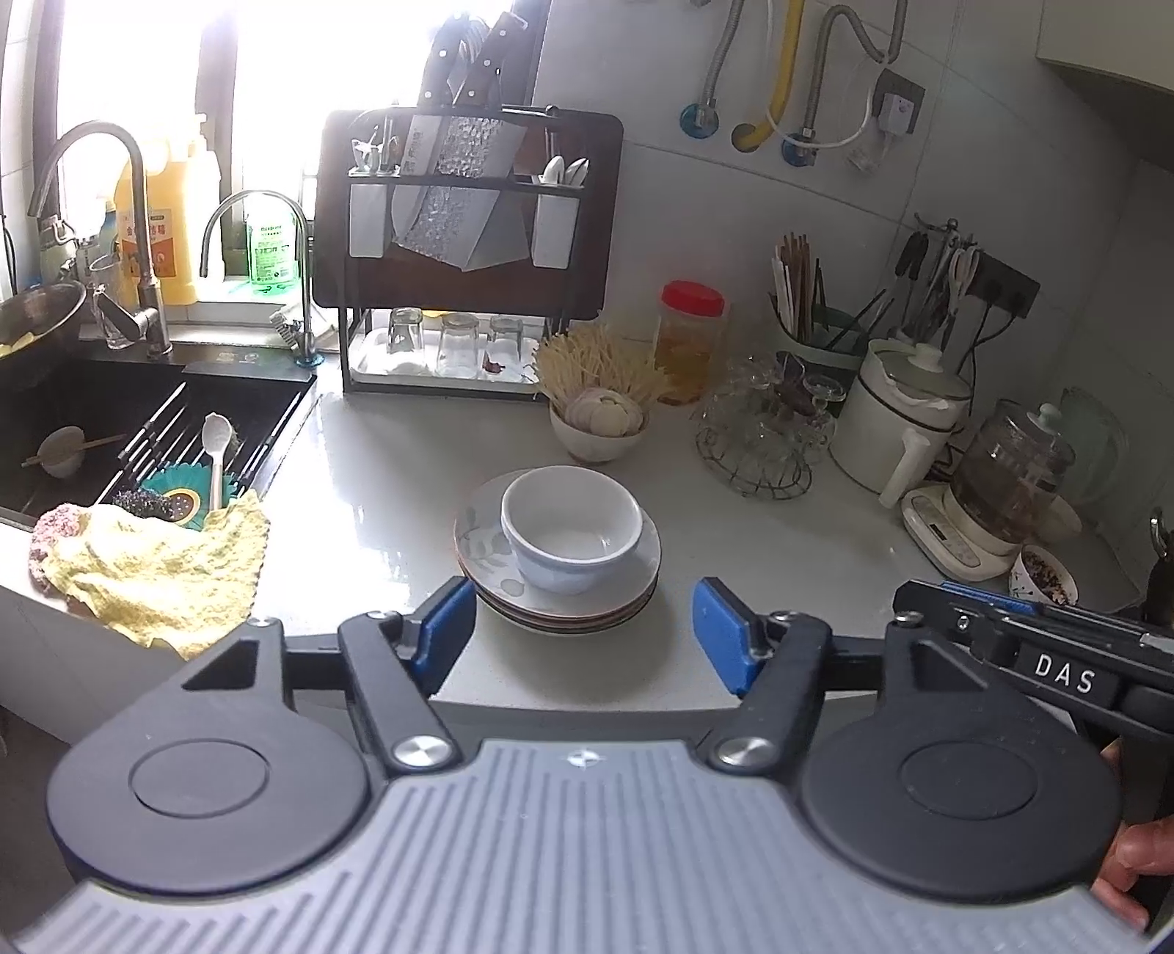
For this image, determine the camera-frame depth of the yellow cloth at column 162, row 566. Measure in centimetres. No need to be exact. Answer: approx. 40 centimetres
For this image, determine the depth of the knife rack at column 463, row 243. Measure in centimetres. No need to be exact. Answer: approx. 62 centimetres
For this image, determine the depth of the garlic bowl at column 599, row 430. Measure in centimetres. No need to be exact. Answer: approx. 61 centimetres
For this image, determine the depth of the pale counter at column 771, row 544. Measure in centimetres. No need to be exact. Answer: approx. 61 centimetres
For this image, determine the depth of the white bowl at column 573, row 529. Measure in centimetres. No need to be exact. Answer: approx. 54 centimetres
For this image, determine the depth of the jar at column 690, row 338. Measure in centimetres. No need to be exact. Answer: approx. 78 centimetres
